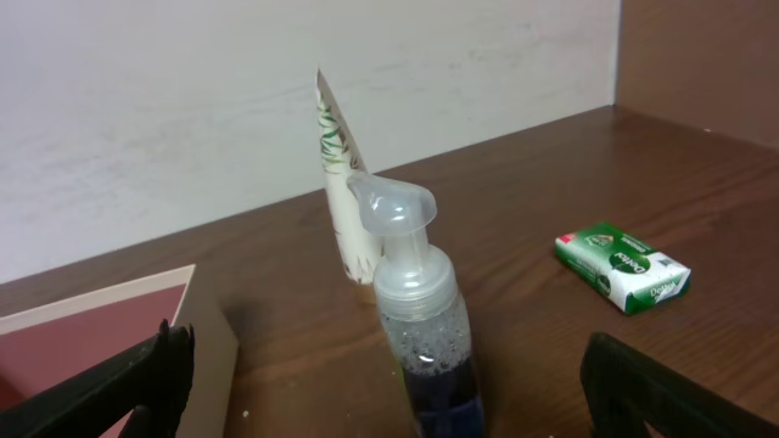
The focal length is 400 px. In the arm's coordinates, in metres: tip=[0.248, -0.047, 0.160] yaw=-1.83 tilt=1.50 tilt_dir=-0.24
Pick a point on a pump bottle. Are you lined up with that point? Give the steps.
Pump bottle: at (420, 318)
Going straight down, the gripper lands: below the image
Offset right in the image ≈ 0.002 m
Offset up in the image ≈ 0.071 m
Image right, in the arm's axes = (cos(yaw), sin(yaw)) = (cos(-1.83), sin(-1.83)) = (-0.256, -0.967)
Image up, in the arm's axes = (-sin(yaw), cos(yaw)) = (0.967, -0.256)
Move = offset right × image right + offset up × image up = 0.002 × (-0.256, -0.967) + 0.071 × (0.967, -0.256) = (0.068, -0.020) m
Target = tip + move = (0.248, -0.047) + (0.068, -0.020) = (0.316, -0.067) m
Length of the move = √(0.068² + (-0.020)²) = 0.071 m
Lined up (within 0.02 m)? 0.071 ≥ 0.02, so no
